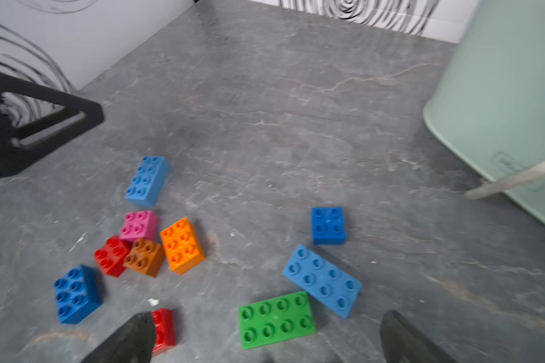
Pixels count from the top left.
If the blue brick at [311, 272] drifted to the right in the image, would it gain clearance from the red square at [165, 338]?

Yes

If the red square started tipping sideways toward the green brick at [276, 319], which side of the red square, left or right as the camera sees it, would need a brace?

Right

